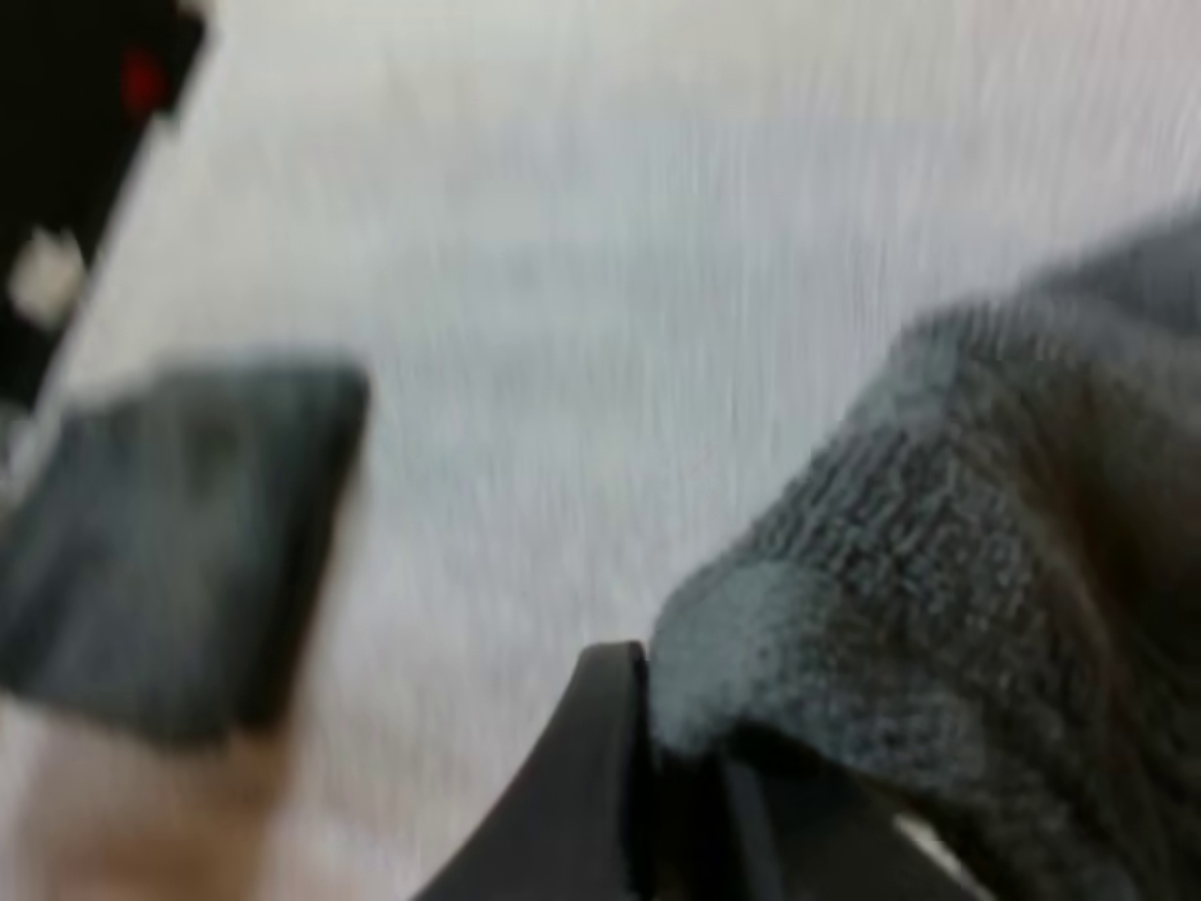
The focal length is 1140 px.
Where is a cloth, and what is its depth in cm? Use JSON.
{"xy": [169, 535], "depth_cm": 42.3}
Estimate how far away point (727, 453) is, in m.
0.37
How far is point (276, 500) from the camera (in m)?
0.43
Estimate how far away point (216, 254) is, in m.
0.56
